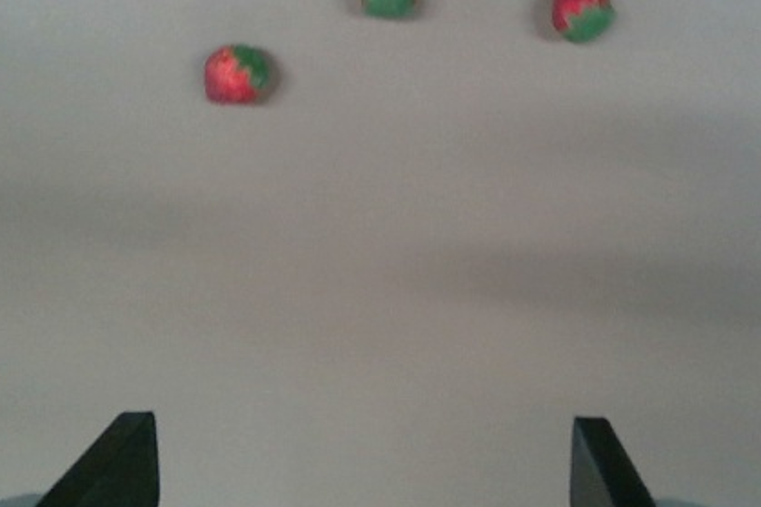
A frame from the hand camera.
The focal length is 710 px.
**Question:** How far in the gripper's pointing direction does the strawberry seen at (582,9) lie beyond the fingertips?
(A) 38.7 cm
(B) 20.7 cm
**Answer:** (B) 20.7 cm

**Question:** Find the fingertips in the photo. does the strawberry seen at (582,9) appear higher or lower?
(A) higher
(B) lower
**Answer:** (A) higher

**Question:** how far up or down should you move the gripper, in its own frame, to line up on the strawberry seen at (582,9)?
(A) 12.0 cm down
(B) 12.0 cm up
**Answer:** (B) 12.0 cm up

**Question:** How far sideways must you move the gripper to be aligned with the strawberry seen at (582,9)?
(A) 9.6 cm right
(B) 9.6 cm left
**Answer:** (A) 9.6 cm right

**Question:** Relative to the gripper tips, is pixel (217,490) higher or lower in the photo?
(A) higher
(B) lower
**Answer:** (B) lower

